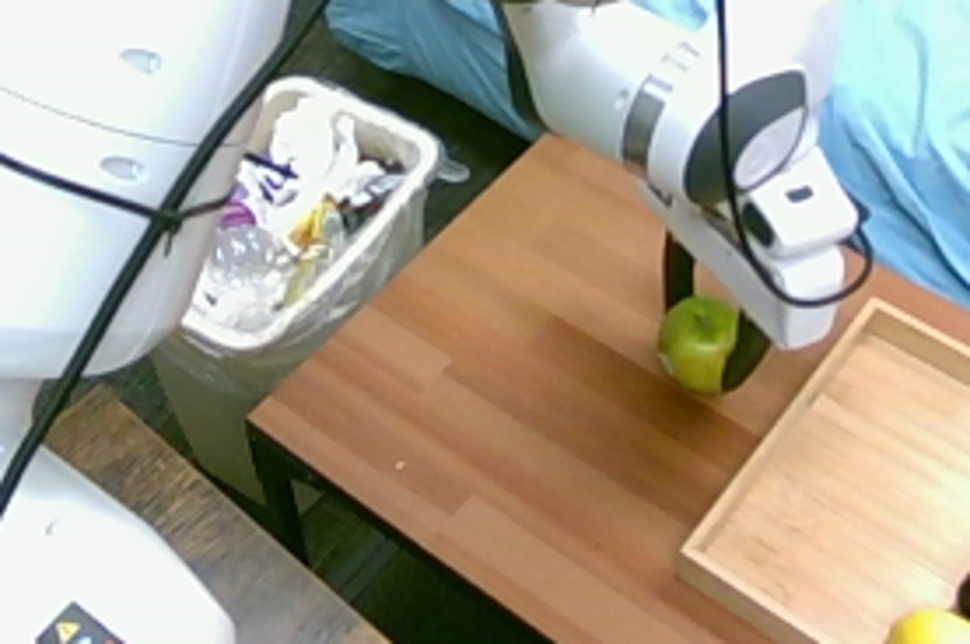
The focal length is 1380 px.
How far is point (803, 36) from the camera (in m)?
0.838
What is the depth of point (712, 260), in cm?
99.1
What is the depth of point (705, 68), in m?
0.808
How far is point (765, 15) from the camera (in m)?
0.824
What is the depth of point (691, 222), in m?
1.006
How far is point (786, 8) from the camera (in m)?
0.828
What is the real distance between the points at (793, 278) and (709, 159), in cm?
14.2
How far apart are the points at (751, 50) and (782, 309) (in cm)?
19.6
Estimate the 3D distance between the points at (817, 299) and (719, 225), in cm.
9.6
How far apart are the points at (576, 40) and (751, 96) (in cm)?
11.3
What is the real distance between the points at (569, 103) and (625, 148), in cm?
4.5
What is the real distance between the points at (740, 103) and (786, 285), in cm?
16.2
